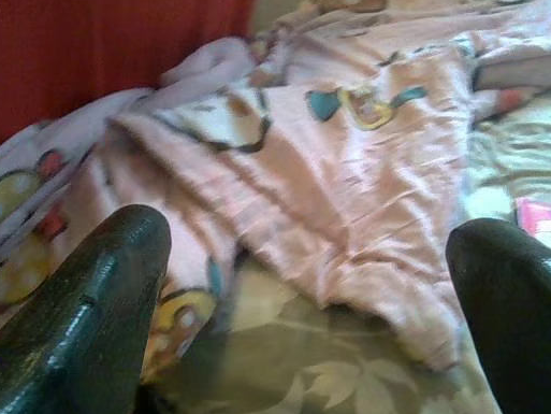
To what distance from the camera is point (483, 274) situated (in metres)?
0.09

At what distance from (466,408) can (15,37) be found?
447mm

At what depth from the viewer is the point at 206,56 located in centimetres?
54.5

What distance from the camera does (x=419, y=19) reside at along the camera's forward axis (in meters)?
0.81

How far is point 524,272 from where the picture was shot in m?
0.07

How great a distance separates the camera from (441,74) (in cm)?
49.0

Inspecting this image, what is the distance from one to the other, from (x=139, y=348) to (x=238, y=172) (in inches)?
12.01

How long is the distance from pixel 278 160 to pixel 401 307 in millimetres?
173

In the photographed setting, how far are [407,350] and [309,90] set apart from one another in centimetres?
31.3

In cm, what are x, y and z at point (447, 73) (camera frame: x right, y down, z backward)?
(19.3, -15.0, -48.8)

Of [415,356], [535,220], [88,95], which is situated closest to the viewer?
[415,356]

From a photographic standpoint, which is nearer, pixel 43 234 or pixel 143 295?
pixel 143 295

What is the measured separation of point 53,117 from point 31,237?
16.9 centimetres

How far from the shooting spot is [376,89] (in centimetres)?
52.3

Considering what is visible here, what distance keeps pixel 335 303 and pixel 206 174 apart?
0.488 ft

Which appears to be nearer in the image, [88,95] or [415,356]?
[415,356]

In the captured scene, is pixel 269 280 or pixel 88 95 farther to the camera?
pixel 88 95

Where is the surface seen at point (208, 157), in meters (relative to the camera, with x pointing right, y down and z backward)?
(-0.058, -0.043, -0.377)

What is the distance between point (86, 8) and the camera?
40.9 centimetres

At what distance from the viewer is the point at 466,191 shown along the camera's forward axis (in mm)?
450

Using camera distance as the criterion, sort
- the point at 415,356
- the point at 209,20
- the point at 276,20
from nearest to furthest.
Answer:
the point at 415,356, the point at 209,20, the point at 276,20

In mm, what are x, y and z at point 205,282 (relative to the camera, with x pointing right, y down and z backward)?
(-50, 54, -309)

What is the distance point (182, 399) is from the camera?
37.6 cm
